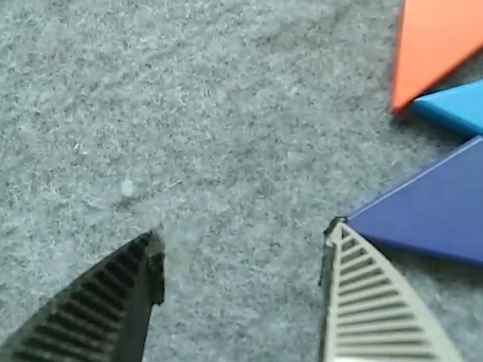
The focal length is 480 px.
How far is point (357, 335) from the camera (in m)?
0.083
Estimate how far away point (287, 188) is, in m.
0.148
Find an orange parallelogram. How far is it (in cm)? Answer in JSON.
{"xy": [469, 1], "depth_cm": 13.6}
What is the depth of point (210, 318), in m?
0.148
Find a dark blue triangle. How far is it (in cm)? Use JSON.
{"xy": [462, 210], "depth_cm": 12.6}
